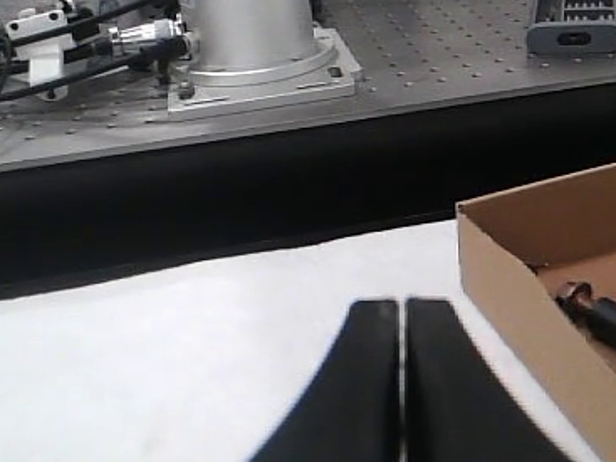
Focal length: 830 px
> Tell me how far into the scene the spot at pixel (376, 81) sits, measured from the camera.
Approximately 0.563 m.
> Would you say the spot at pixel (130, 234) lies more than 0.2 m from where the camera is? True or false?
true
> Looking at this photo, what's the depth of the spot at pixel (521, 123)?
The depth is 0.527 m.
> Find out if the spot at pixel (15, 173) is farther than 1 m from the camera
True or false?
false
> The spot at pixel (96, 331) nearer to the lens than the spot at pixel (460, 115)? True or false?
true
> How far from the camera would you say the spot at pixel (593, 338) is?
Around 0.380 m.
